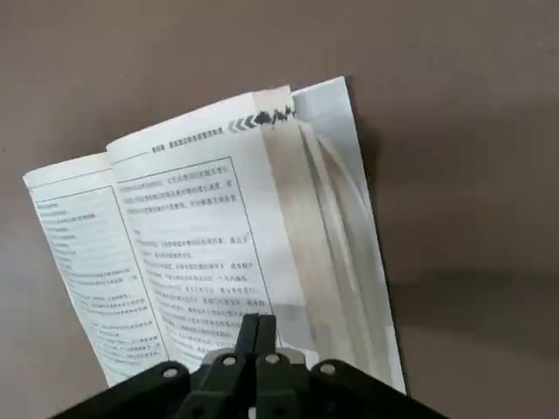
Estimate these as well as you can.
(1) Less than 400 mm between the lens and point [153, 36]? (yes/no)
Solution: Yes
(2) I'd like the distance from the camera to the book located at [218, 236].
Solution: 172 mm
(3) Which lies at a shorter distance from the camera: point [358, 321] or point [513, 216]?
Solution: Point [513, 216]
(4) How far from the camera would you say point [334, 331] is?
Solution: 165 mm
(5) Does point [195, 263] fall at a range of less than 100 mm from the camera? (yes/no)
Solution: No
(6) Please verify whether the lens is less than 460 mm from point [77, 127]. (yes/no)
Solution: Yes
